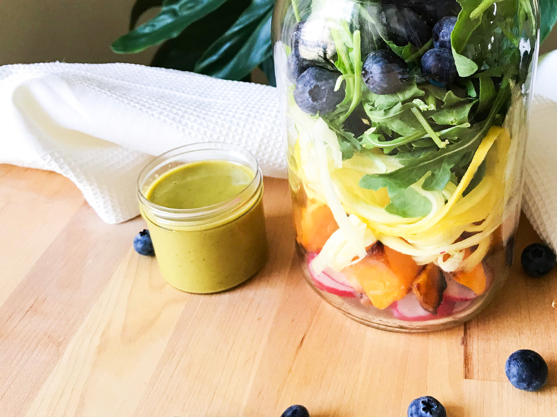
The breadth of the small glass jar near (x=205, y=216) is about 5.0 cm.
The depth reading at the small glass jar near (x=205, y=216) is 31.1 cm.
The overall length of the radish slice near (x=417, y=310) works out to 2.6 cm.
